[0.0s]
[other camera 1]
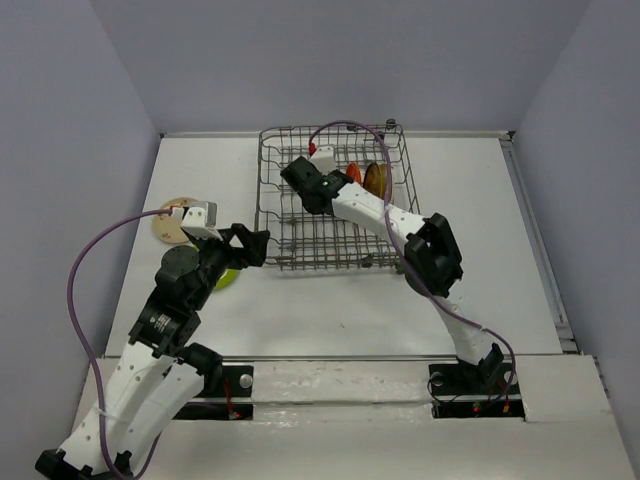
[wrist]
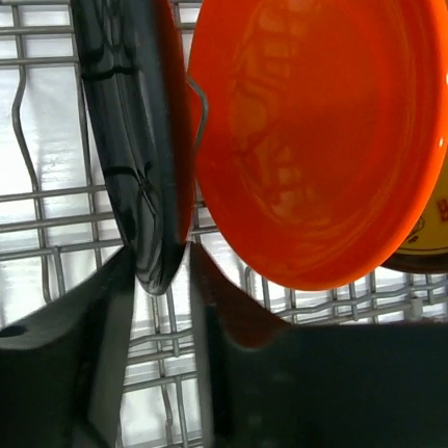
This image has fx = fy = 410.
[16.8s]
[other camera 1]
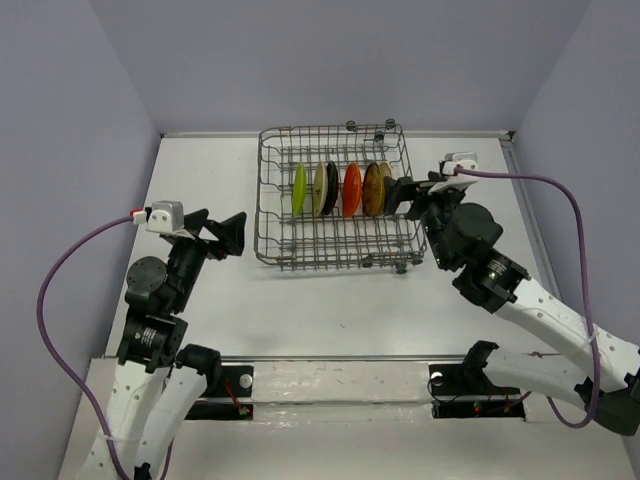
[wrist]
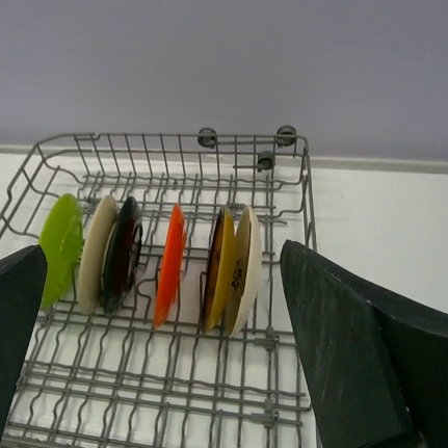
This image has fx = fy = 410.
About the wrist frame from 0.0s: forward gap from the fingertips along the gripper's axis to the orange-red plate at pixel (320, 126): 3.8 cm.
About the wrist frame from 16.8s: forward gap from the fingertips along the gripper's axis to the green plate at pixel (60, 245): 19.6 cm.
